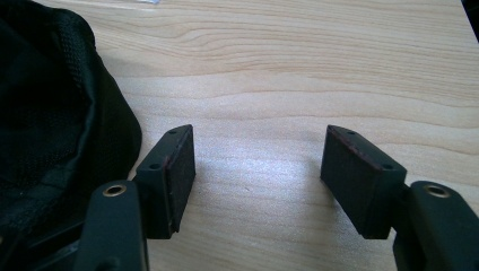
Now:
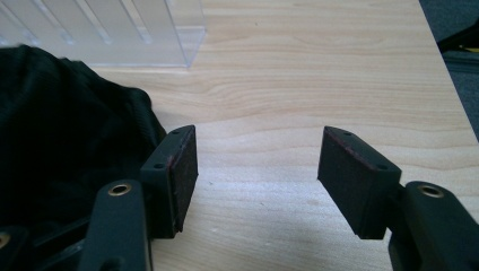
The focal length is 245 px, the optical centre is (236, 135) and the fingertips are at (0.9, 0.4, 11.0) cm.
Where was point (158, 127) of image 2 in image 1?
[102, 72]
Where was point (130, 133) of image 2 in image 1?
[59, 81]
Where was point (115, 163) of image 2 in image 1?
[38, 124]
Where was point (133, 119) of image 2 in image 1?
[63, 58]
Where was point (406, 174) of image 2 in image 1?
[428, 158]
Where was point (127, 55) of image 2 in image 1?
out of view
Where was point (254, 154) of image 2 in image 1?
[239, 121]
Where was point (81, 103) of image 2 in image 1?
out of view
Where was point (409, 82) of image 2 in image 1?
[431, 47]
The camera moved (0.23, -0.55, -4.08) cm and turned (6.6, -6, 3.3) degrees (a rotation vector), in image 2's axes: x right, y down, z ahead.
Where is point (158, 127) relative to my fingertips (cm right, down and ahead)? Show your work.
Match in image 1: (102, 72)
Lens distortion: small
Without the rotation = (102, 72) rotated by (-6.6, 6, -3.3) degrees = (134, 110)
Disparity in x = 134 - 158 = -24 px
Pixels from centre = 134 - 236 = -102 px
Depth = (focal length * move right - pixels from centre * move ahead) / disparity = (245 * 0.23 - (-102) * (-4.08)) / (-24) = (56.35 - 416.16) / (-24) = -359.81 / (-24) = 15.0 cm
Right of the camera = (x - centre x) * depth / focal length = (158 - 236) * 15.0 / 245 = -4.8 cm
Down from the camera = (y - centre y) * depth / focal length = (127 - 135) * 15.0 / 245 = -0.5 cm
From the fingertips = (right, down, depth) - fingertips = (-4.8, -0.5, 15.0) - (0.9, 0.4, 11.0) = (-5.7, -0.9, 4.0) cm
Between the fingers? no
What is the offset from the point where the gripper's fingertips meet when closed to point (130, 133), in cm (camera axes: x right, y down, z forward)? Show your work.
Match in image 1: (59, 81)
Lens distortion: small
Without the rotation = (59, 81) rotated by (-6.6, 6, -3.3) degrees = (96, 121)
Disparity in x = 96 - 130 = -34 px
Pixels from centre = 96 - 236 = -140 px
Depth = (focal length * move right - pixels from centre * move ahead) / disparity = (245 * 0.23 - (-140) * (-4.08)) / (-34) = (56.35 - 571.2) / (-34) = -514.85 / (-34) = 15.1 cm
Right of the camera = (x - centre x) * depth / focal length = (130 - 236) * 15.1 / 245 = -6.5 cm
Down from the camera = (y - centre y) * depth / focal length = (133 - 135) * 15.1 / 245 = -0.1 cm
From the fingertips = (right, down, depth) - fingertips = (-6.5, -0.1, 15.1) - (0.9, 0.4, 11.0) = (-7.4, -0.5, 4.1) cm
Between the fingers? no
